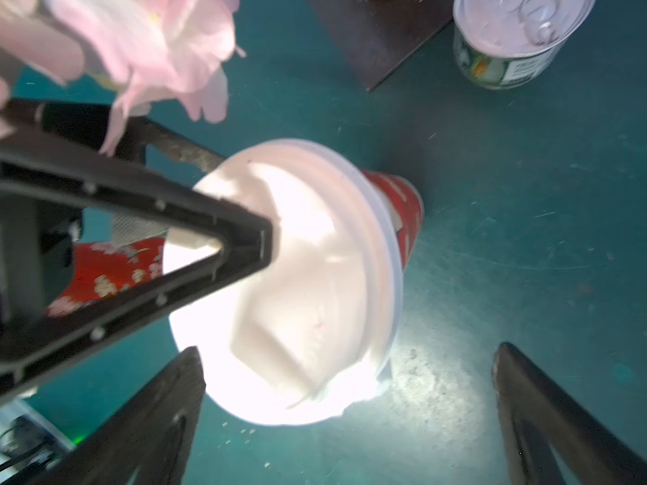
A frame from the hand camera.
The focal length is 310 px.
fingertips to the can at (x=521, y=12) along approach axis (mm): 148
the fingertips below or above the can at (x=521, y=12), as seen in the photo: below
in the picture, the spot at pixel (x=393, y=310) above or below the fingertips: above
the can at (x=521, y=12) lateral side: right
